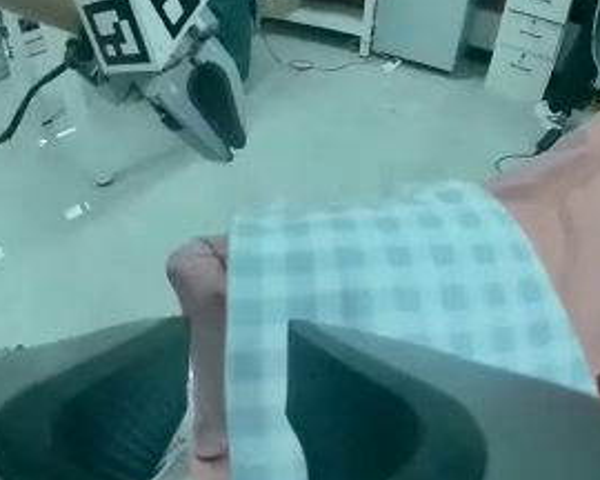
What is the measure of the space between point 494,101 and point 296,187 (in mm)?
1284

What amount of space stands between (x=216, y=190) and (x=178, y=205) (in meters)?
0.14

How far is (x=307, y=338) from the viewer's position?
11.0 centimetres

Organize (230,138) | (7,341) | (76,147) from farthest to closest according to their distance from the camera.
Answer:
(76,147) → (7,341) → (230,138)

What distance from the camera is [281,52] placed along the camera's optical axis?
1922 millimetres

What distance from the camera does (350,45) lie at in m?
2.02

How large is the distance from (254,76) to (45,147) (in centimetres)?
113.8

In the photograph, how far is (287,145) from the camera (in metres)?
1.26

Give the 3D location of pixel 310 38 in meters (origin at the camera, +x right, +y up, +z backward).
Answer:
(0.109, 1.414, -2.091)

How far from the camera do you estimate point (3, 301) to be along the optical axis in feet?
2.39

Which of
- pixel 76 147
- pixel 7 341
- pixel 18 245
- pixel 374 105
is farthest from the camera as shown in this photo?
pixel 374 105

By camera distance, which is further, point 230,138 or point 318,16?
point 318,16

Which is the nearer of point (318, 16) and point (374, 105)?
point (374, 105)

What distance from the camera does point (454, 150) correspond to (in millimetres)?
1299

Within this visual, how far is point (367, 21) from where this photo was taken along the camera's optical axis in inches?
68.84

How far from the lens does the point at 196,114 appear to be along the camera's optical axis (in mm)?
260

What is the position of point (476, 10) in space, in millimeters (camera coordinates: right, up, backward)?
(1196, 1376, -1710)

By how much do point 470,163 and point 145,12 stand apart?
52.45 inches

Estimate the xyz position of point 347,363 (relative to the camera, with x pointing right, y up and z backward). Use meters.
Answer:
(0.013, -0.034, -0.093)

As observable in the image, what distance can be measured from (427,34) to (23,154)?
7.185ft

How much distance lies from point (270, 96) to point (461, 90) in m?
1.07

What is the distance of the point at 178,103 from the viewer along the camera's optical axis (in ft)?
0.81

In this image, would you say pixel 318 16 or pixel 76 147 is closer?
pixel 76 147
